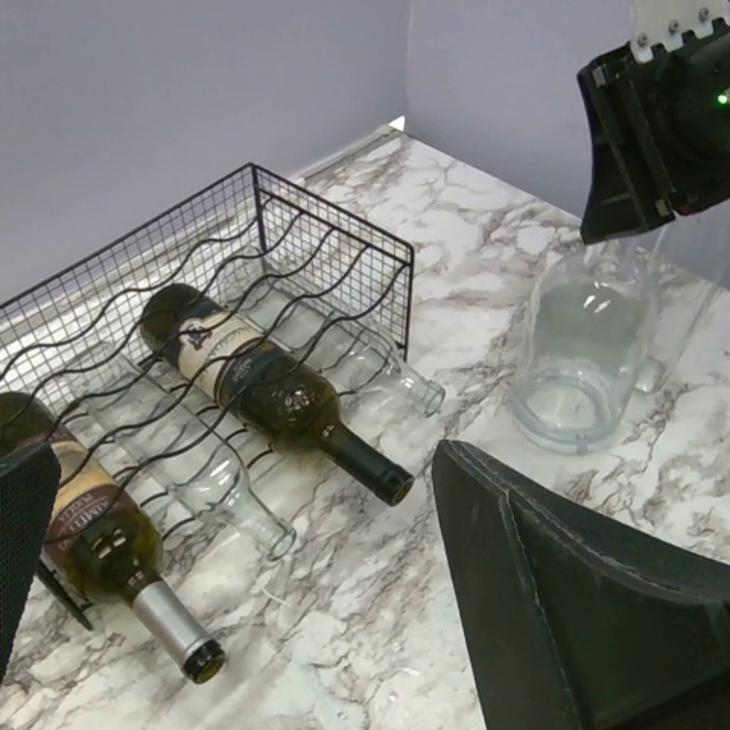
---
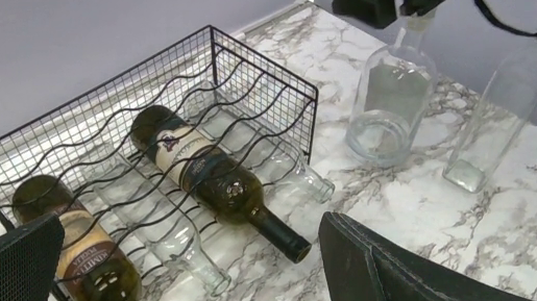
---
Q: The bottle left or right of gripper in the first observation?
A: left
